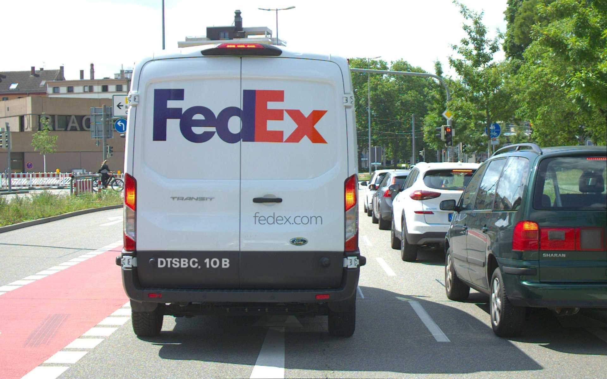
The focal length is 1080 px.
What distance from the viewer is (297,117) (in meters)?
8.74

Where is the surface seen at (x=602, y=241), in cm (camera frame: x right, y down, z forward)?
(252, 46, 906)

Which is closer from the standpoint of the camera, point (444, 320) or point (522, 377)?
point (522, 377)

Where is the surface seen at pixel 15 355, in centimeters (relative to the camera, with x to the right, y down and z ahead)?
(-238, 140, 900)

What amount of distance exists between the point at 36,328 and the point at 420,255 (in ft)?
28.2

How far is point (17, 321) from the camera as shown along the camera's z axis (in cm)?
1082

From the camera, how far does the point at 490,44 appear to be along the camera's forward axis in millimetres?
31665

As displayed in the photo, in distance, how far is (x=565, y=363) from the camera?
867cm

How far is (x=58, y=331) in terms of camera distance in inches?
403

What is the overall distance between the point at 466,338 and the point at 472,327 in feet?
2.28

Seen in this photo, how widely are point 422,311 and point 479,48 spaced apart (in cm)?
2155

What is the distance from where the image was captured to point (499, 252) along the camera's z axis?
9.37 m

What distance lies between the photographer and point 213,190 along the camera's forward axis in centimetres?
868

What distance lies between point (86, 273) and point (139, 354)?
6.84 m

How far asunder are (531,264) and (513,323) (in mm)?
706

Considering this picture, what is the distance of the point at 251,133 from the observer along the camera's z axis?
8.70 meters

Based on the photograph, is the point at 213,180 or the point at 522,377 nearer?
the point at 522,377

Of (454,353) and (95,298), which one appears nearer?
(454,353)

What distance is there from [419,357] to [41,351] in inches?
125

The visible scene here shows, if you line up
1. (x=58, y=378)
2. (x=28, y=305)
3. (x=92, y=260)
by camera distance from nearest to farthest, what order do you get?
(x=58, y=378), (x=28, y=305), (x=92, y=260)

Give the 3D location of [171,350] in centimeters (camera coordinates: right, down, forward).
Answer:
(-110, 138, 914)

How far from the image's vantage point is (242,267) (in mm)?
8618

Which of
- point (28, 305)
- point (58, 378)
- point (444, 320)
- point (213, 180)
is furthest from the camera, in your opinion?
point (28, 305)
